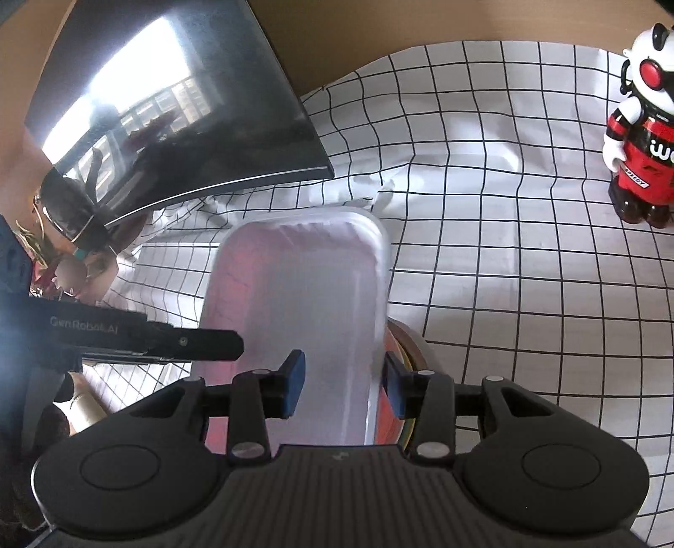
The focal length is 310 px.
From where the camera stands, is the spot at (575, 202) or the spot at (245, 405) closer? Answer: spot at (245, 405)
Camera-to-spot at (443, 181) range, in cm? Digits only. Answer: 34.2
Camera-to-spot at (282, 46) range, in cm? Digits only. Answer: 31.9
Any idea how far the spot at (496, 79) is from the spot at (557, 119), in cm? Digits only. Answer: 8.8
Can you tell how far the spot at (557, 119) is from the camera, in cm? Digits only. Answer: 27.2
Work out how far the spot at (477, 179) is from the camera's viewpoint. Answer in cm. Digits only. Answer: 32.7
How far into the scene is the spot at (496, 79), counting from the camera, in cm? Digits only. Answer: 28.2
